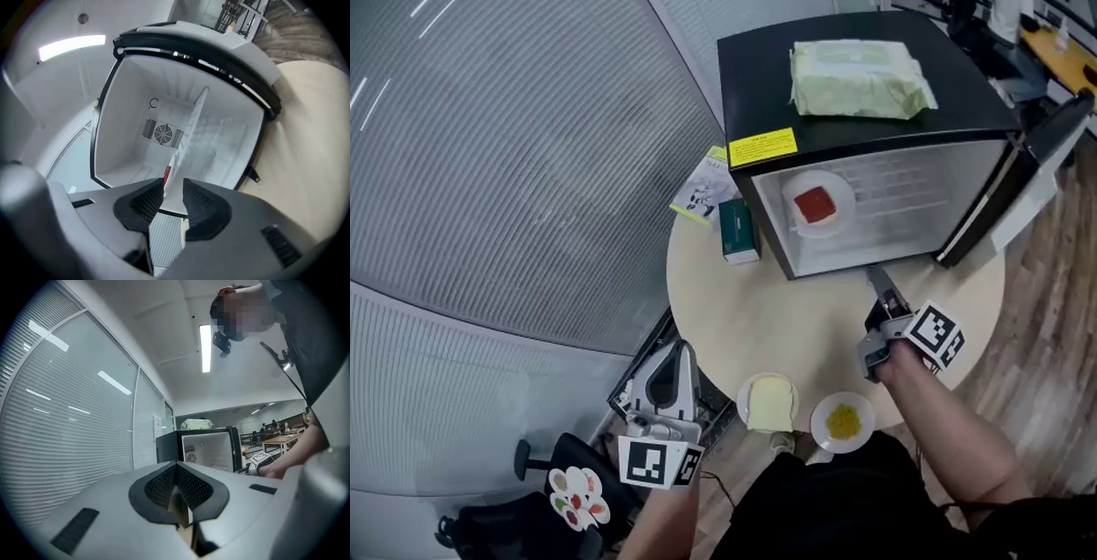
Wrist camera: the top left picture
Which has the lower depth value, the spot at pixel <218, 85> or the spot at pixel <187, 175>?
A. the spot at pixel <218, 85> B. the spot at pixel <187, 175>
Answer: A. the spot at pixel <218, 85>
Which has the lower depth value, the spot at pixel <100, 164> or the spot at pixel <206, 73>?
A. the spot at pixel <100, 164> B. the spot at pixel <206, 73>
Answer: B. the spot at pixel <206, 73>
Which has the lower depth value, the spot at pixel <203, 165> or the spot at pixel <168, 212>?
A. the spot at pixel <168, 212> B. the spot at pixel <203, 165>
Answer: A. the spot at pixel <168, 212>
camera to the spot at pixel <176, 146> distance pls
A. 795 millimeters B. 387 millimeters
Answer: B. 387 millimeters
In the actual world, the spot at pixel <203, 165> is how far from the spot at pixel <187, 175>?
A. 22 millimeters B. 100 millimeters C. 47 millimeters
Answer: B. 100 millimeters
